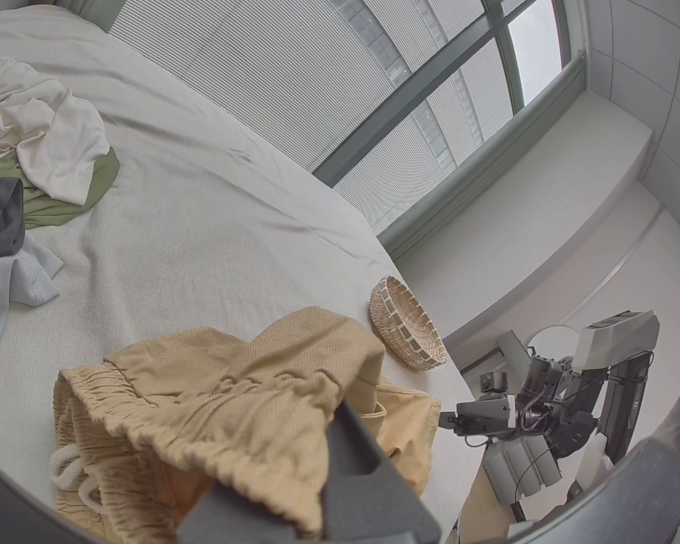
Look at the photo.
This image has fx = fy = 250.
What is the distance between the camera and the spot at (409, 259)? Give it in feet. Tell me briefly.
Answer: Looks like 6.9 feet.
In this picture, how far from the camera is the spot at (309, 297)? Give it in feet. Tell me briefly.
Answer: Somewhere near 1.5 feet.
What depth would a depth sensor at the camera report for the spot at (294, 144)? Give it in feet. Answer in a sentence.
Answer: It's roughly 4.1 feet from the lens.
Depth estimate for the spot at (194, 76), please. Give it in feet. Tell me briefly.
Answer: Somewhere near 2.4 feet.
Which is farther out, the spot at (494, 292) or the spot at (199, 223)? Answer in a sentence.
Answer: It would be the spot at (494, 292).
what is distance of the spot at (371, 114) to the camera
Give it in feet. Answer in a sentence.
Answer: The spot at (371, 114) sits about 4.2 feet away.
